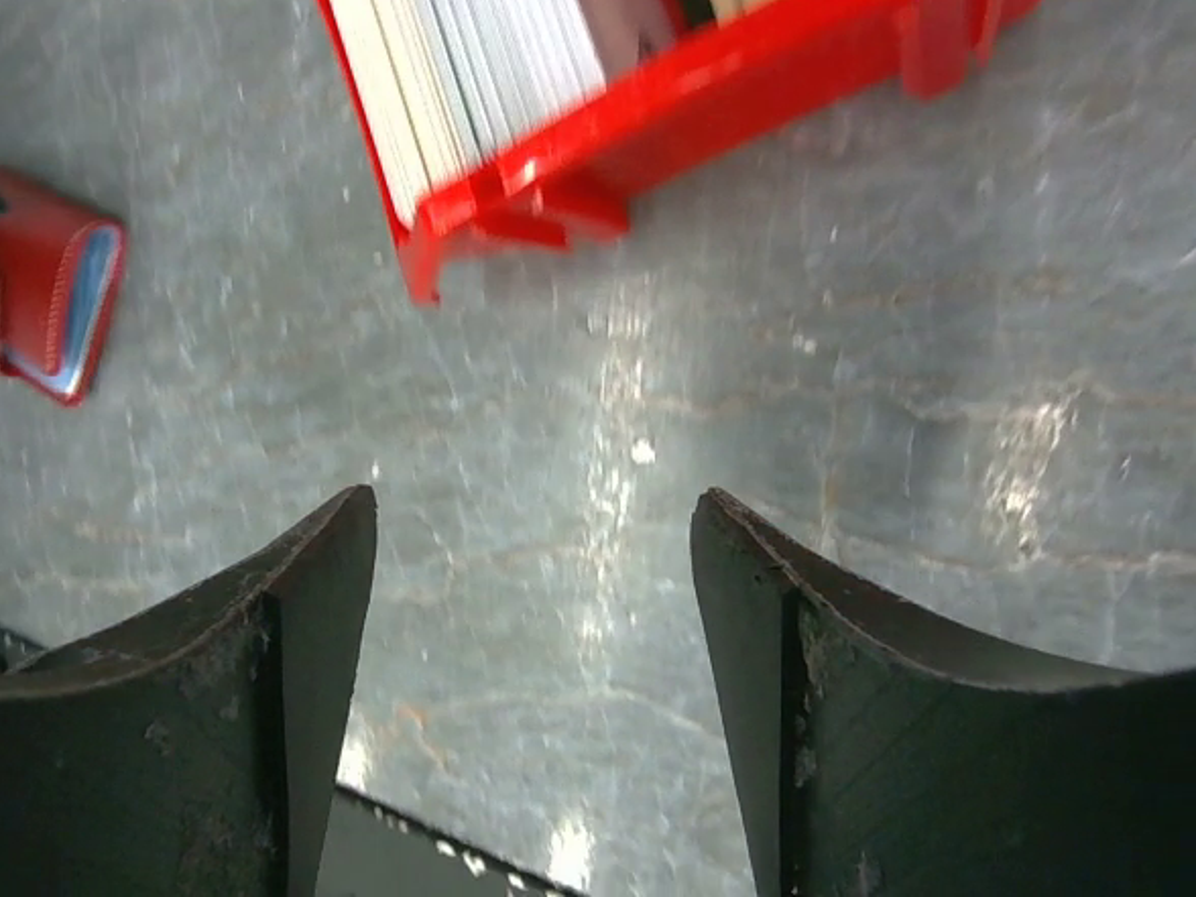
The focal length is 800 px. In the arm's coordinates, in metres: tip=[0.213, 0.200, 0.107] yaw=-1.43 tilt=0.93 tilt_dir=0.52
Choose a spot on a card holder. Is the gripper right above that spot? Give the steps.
Card holder: at (31, 297)
Spot straight below the gripper: (673, 456)
Offset right in the image ≈ -0.262 m
Offset up in the image ≈ 0.057 m
Image right, in the arm's axes = (cos(yaw), sin(yaw)) = (cos(-1.43), sin(-1.43)) = (0.140, -0.990)
Image up, in the arm's axes = (-sin(yaw), cos(yaw)) = (0.990, 0.140)
Move = offset right × image right + offset up × image up = -0.262 × (0.140, -0.990) + 0.057 × (0.990, 0.140) = (0.020, 0.267) m
Target = tip + move = (0.213, 0.200) + (0.020, 0.267) = (0.233, 0.467) m
Distance to move = √(0.020² + 0.267²) = 0.268 m
Lined up (within 0.02 m)? 0.268 ≥ 0.02, so no
